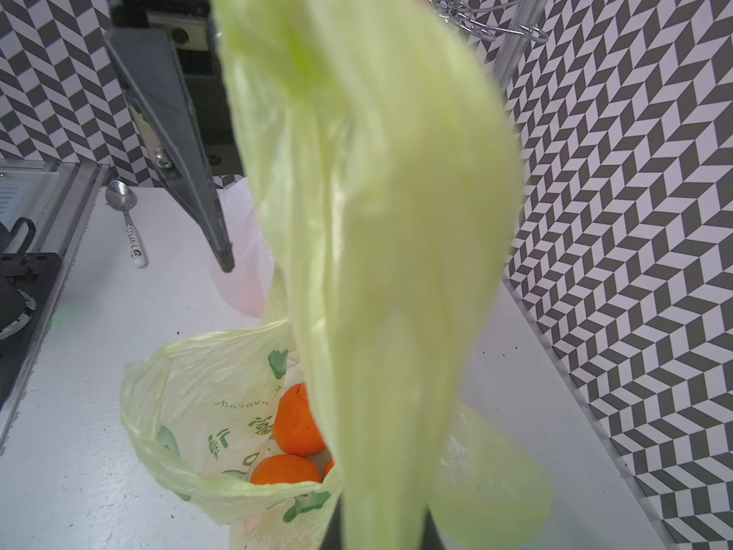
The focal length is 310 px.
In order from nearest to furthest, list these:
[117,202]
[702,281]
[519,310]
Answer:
[702,281]
[117,202]
[519,310]

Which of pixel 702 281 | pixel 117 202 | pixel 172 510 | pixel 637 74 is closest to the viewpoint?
pixel 172 510

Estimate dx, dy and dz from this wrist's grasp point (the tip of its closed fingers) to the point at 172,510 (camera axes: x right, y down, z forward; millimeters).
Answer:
(-188, 162, 194)

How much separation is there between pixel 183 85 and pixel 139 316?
0.387 m

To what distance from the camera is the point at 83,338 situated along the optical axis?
0.365m

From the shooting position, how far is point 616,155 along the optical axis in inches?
17.73

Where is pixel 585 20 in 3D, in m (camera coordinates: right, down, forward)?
(0.332, -0.362, 0.494)

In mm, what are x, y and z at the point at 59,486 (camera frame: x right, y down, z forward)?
(-295, 188, 278)

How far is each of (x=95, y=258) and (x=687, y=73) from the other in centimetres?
79.6

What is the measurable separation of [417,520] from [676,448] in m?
0.512

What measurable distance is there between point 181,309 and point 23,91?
0.407 m

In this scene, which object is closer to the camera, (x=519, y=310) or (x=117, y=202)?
(x=117, y=202)

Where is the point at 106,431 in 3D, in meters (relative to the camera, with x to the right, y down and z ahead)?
(-0.278, 0.156, 0.313)

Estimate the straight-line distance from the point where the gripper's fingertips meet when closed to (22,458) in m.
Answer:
0.401

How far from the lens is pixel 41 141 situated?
50.8 cm

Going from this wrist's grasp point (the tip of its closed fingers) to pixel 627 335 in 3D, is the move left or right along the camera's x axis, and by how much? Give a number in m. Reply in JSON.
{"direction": "right", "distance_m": 0.361}

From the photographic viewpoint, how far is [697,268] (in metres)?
0.363

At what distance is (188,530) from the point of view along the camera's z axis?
28.2 cm

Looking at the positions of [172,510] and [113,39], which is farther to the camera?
[172,510]

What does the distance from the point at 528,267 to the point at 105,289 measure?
0.695 metres

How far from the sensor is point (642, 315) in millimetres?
416

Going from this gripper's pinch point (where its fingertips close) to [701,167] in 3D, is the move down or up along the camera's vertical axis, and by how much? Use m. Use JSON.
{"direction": "up", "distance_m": 0.168}

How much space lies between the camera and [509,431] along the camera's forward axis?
439mm

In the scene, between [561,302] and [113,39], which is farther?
[561,302]

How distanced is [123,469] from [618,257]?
2.131 ft

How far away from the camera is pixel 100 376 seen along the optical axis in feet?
1.130

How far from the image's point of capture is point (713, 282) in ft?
1.149
